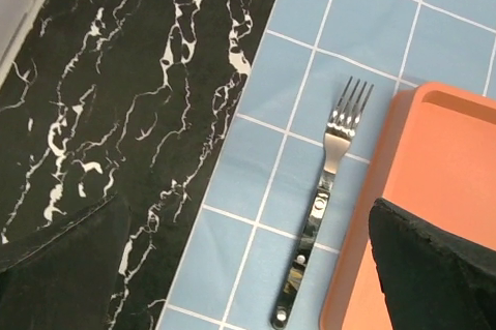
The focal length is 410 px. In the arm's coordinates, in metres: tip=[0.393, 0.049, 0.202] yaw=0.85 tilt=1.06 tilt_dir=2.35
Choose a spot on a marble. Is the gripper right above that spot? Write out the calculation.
Marble: pixel (117, 99)
Going straight down, the gripper lands at: (223, 220)
Offset right in the picture ~ -0.090 m
Offset up in the picture ~ 0.098 m
Picture right, in the arm's axes = (cos(yaw), sin(yaw)) = (cos(0.85), sin(0.85)) = (0.660, 0.751)
Picture up, in the arm's axes = (-sin(yaw), cos(yaw)) = (-0.751, 0.660)
Move = offset right * picture right + offset up * picture up = -0.090 * (0.660, 0.751) + 0.098 * (-0.751, 0.660) = (-0.133, -0.003) m
Goal = tip + move = (0.393, 0.049) + (-0.133, -0.003) = (0.260, 0.046) m
Length of the move = sqrt((-0.133)**2 + (-0.003)**2) = 0.133 m
Lined up (within 0.02 m)? 0.133 >= 0.02, so no
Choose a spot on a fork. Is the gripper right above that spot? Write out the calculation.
Fork: pixel (345, 116)
Going straight down, the gripper lands at: (223, 220)
Offset right in the picture ~ 0.103 m
Offset up in the picture ~ 0.090 m
Picture right, in the arm's axes = (cos(yaw), sin(yaw)) = (cos(0.85), sin(0.85)) = (0.660, 0.751)
Picture up, in the arm's axes = (-sin(yaw), cos(yaw)) = (-0.751, 0.660)
Move = offset right * picture right + offset up * picture up = 0.103 * (0.660, 0.751) + 0.090 * (-0.751, 0.660) = (0.000, 0.137) m
Goal = tip + move = (0.393, 0.049) + (0.000, 0.137) = (0.393, 0.186) m
Length of the move = sqrt(0.000**2 + 0.137**2) = 0.137 m
Lined up (within 0.02 m)? 0.137 >= 0.02, so no
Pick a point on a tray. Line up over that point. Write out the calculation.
Tray: pixel (485, 168)
Going straight down, the gripper lands at: (223, 220)
Offset right in the picture ~ 0.221 m
Offset up in the picture ~ 0.045 m
Picture right, in the arm's axes = (cos(yaw), sin(yaw)) = (cos(0.85), sin(0.85)) = (0.660, 0.751)
Picture up, in the arm's axes = (-sin(yaw), cos(yaw)) = (-0.751, 0.660)
Move = offset right * picture right + offset up * picture up = 0.221 * (0.660, 0.751) + 0.045 * (-0.751, 0.660) = (0.112, 0.196) m
Goal = tip + move = (0.393, 0.049) + (0.112, 0.196) = (0.505, 0.245) m
Length of the move = sqrt(0.112**2 + 0.196**2) = 0.226 m
Lined up already (within 0.02 m)? 0.226 >= 0.02, so no
